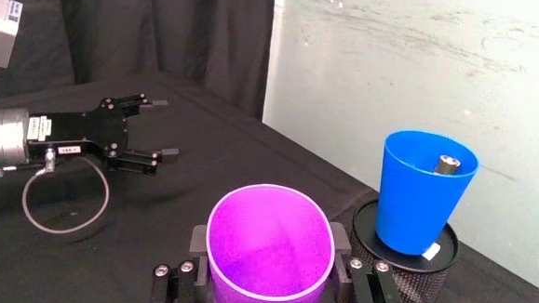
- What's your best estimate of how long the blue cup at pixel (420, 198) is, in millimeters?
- roughly 94 millimeters
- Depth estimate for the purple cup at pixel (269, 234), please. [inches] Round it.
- roughly 7 inches
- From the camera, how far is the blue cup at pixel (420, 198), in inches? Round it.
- roughly 10 inches
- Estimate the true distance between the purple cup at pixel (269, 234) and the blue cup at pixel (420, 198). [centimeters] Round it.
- roughly 13 centimeters
